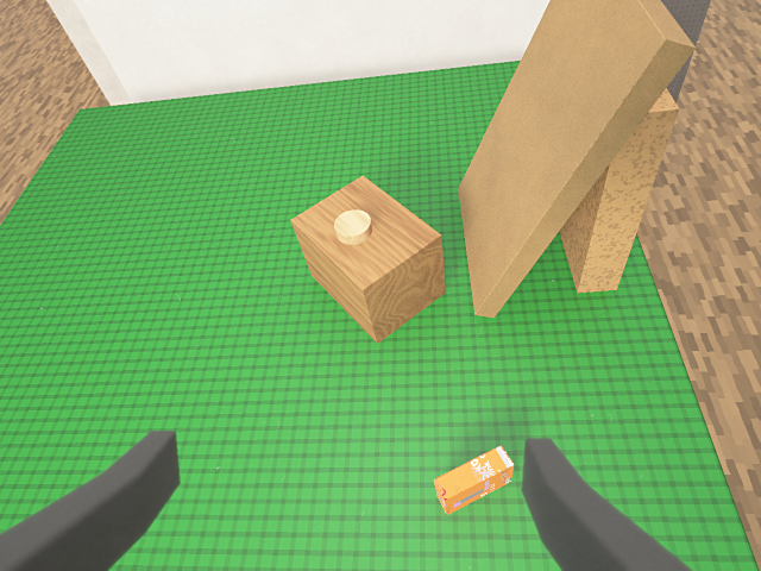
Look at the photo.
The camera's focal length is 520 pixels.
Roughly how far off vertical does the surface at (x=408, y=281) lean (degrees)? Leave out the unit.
0
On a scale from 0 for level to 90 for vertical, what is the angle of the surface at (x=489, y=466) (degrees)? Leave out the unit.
1
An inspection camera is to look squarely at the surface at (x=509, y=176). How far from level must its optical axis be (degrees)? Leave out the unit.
22
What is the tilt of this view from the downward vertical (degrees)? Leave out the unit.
39
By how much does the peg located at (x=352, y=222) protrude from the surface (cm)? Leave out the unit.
1.0
